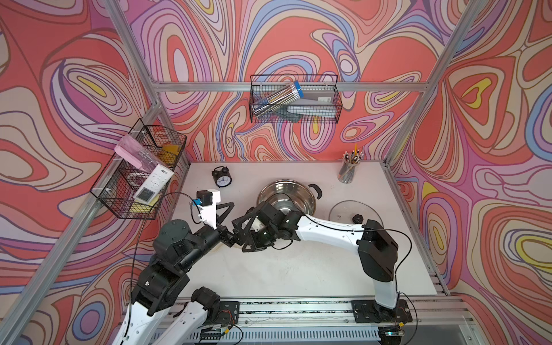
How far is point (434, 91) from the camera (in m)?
0.907
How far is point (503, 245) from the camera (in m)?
0.625
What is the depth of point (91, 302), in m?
0.621
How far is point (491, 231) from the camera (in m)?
0.659
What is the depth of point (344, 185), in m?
1.131
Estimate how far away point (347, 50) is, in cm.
83.5
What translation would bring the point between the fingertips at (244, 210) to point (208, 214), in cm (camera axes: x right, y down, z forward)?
-7.1, -0.4, -9.7
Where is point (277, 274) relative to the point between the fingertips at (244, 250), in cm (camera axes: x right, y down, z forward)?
12.4, 11.4, 5.8
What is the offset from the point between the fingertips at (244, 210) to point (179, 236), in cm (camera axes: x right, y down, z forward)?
-9.9, 2.7, -17.9
